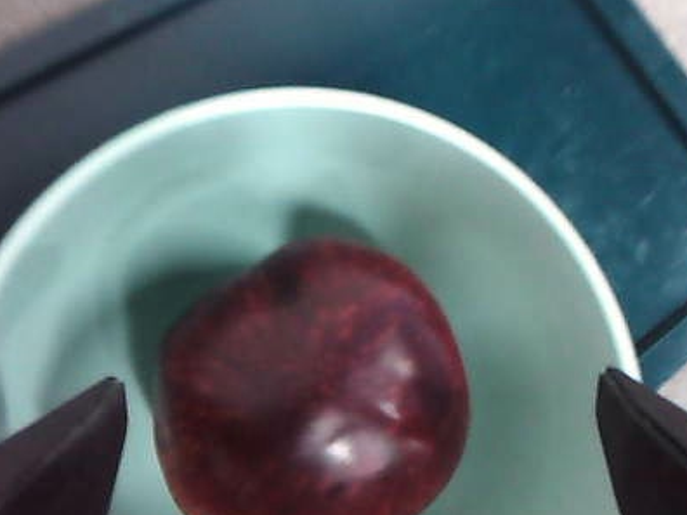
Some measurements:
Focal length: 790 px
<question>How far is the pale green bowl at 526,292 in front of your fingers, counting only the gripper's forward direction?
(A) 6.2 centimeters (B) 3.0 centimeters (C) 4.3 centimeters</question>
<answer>(C)</answer>
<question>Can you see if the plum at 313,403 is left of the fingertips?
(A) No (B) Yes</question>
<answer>(B)</answer>
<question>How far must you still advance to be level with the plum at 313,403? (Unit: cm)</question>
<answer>1.1 centimeters</answer>
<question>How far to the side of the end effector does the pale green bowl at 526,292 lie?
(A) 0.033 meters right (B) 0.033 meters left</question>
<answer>(A)</answer>
